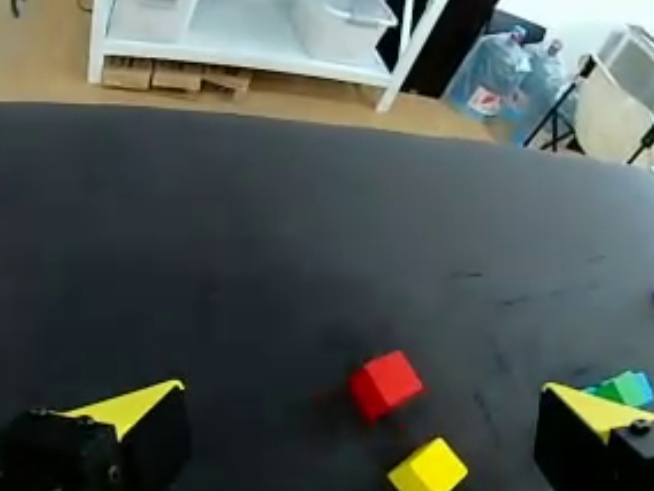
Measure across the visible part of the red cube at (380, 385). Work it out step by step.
Physical size ≈ 4.2 cm
Endpoints: (354, 401), (412, 367)
Apparent size = √((412 - 354)² + (401 - 367)²) = 67 px
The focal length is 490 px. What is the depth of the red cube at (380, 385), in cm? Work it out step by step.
Depth = focal length · physical size / apparent size = 490 · 4.2 / 67 = 30.7 cm
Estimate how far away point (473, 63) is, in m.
2.04
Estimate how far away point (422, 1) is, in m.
1.72
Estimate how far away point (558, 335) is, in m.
0.41
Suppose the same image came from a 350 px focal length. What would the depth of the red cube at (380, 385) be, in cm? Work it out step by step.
Depth = focal length · physical size / apparent size = 350 · 4.2 / 67 = 21.9 cm
